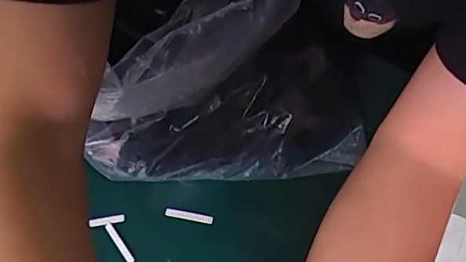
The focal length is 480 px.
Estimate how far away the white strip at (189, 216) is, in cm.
43.5
